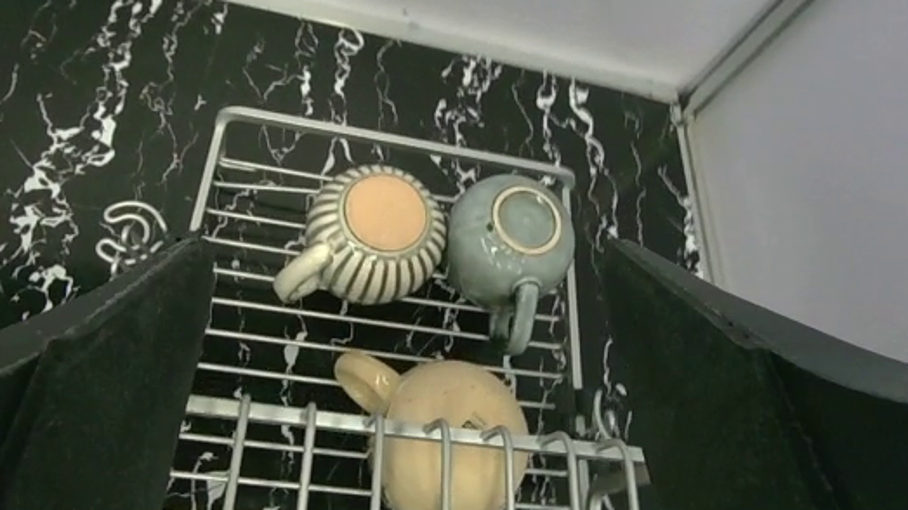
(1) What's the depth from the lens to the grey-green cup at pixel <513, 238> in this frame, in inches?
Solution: Approximately 18.9 in
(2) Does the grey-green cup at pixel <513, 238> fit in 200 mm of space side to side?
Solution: Yes
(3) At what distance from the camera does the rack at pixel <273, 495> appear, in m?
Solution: Approximately 0.476 m
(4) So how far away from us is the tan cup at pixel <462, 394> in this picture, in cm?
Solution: Approximately 41.2 cm
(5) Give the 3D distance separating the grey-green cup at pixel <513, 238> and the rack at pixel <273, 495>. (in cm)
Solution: Approximately 24.8 cm
